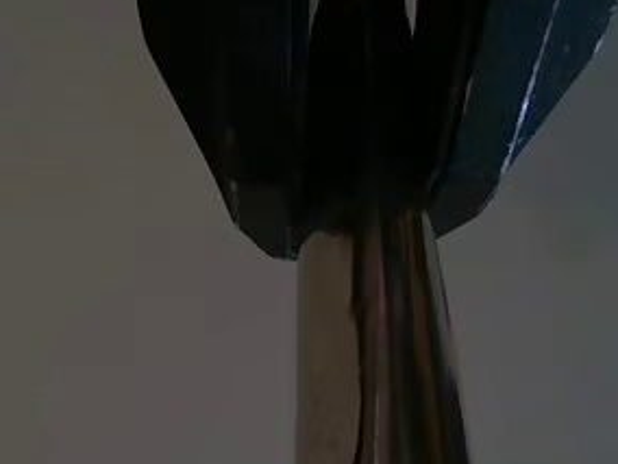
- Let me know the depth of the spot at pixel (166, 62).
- 2.9 inches
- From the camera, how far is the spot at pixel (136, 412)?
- 12.3 inches
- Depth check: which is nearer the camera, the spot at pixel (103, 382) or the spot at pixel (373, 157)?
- the spot at pixel (373, 157)
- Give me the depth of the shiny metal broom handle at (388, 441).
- 2.9 inches
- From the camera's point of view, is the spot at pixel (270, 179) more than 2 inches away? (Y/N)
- Y
